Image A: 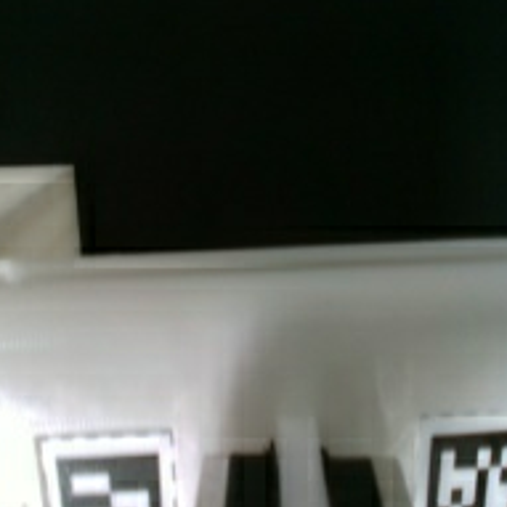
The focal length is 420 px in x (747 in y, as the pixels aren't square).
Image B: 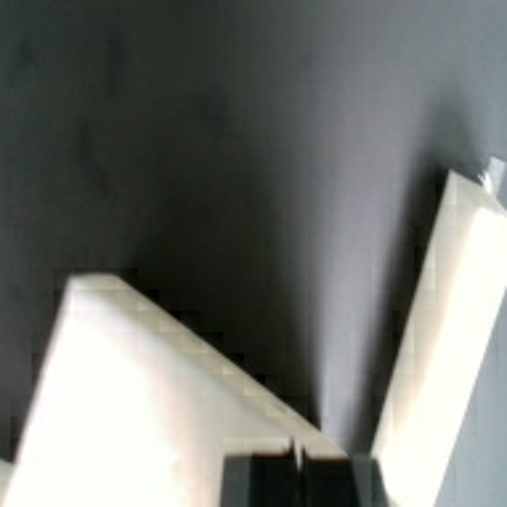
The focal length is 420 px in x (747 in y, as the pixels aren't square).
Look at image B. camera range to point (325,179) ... 20cm
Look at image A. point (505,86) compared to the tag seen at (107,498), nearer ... the tag seen at (107,498)
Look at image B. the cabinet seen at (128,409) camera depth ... 15cm
